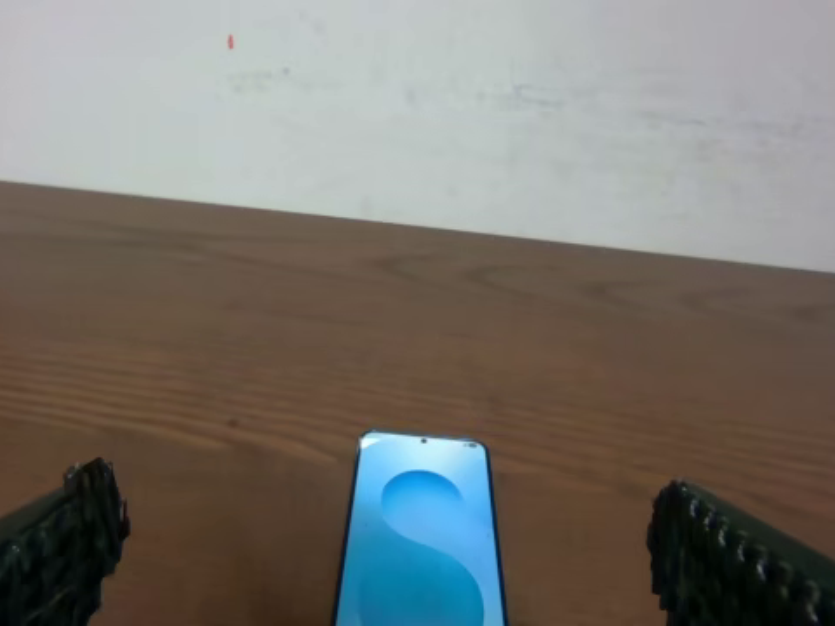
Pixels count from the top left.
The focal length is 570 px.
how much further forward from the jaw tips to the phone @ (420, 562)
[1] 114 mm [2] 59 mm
1
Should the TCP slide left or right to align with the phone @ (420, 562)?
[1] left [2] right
2
